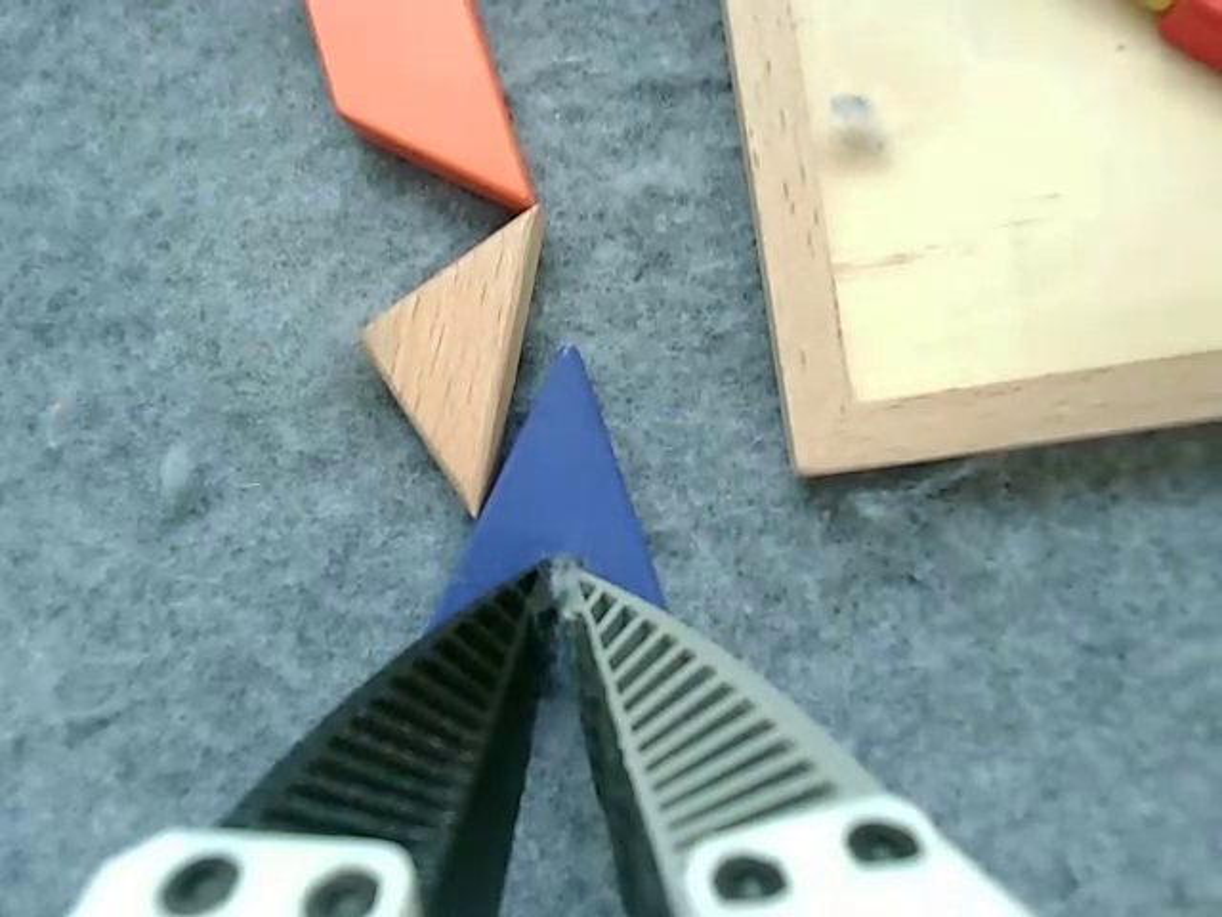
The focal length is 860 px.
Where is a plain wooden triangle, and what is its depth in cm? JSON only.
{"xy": [461, 356], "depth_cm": 13.1}
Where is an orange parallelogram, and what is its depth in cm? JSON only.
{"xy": [415, 86], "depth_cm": 13.4}
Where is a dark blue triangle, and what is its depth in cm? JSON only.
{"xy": [560, 476], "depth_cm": 13.0}
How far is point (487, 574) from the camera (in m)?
0.130
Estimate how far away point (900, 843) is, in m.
0.075
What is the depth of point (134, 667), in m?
0.144
